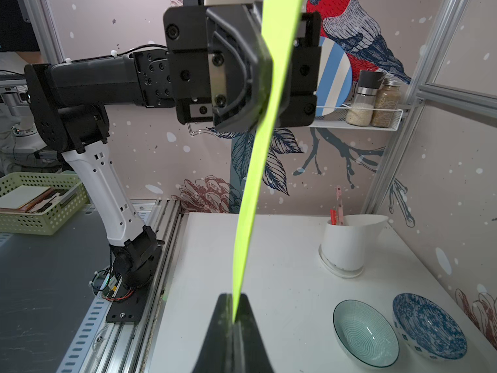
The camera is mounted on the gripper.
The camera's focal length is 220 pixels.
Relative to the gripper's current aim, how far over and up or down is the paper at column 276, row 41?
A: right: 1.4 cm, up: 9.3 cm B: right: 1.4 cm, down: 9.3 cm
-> A
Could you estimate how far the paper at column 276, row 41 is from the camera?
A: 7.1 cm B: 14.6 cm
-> A
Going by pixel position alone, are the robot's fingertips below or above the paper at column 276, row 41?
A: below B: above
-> A
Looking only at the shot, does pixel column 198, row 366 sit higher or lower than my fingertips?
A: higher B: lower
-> B
